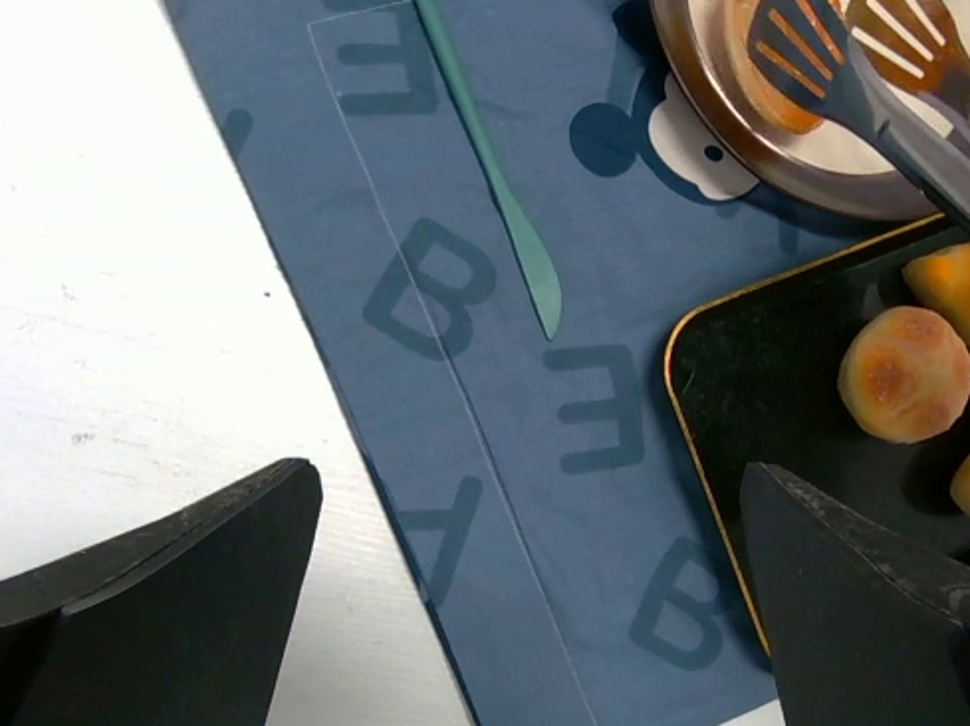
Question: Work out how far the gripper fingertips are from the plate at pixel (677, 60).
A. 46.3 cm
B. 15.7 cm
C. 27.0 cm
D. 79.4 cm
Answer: C. 27.0 cm

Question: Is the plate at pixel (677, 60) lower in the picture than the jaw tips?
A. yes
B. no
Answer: B. no

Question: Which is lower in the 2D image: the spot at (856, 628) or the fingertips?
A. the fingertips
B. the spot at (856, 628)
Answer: B. the spot at (856, 628)

